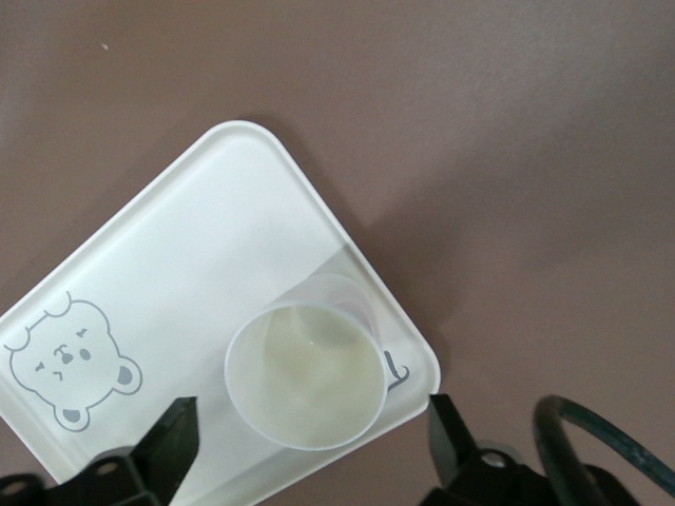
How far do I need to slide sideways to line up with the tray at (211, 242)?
7.1 cm to the left, approximately.
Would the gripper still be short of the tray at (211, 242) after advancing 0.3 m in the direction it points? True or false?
false
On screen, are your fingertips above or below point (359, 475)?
The fingertips appear above point (359, 475) in the frame.
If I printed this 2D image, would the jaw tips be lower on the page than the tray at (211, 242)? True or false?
True.
